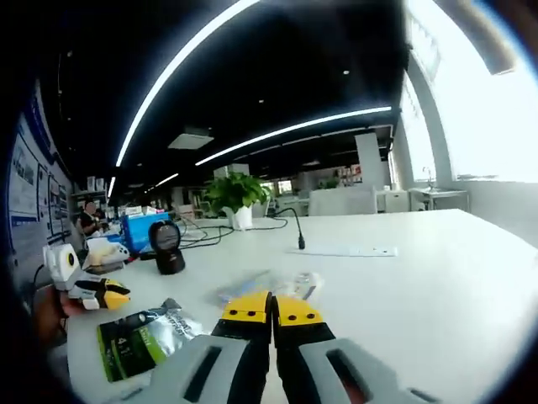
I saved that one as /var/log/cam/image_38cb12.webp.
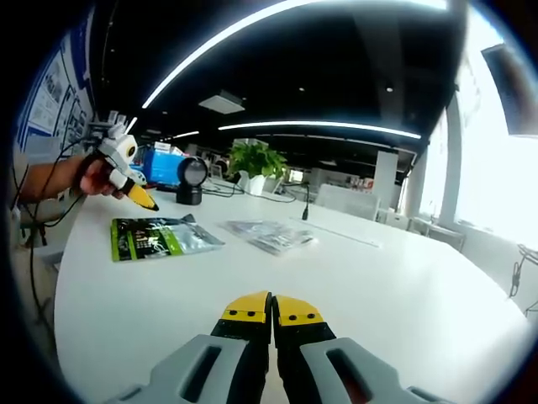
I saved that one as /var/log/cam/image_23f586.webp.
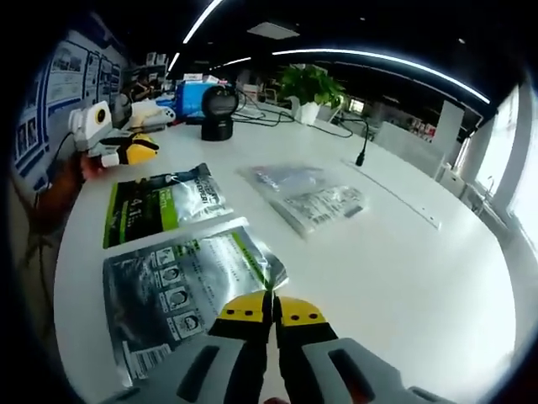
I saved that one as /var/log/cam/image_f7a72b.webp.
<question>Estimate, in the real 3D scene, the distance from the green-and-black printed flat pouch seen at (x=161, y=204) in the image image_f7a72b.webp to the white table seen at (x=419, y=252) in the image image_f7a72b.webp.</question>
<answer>approx. 34 cm</answer>
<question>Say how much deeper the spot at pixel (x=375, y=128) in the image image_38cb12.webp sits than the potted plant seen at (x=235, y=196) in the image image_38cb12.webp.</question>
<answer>approx. 333 cm</answer>
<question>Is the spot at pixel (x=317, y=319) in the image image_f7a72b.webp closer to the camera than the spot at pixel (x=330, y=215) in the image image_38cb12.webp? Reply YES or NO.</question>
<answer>YES</answer>
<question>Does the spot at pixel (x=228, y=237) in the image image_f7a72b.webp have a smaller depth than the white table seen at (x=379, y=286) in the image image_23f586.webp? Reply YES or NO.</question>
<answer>YES</answer>
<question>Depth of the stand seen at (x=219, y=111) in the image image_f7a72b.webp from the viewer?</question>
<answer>approx. 35 cm</answer>
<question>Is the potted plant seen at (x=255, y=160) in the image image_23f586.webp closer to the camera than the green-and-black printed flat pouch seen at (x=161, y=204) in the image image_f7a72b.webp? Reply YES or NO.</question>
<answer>NO</answer>
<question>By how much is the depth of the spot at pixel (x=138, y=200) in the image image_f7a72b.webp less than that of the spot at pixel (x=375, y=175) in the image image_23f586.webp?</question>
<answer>452 cm</answer>
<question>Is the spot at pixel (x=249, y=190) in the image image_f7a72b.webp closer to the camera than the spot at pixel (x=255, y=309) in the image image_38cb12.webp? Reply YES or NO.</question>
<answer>NO</answer>
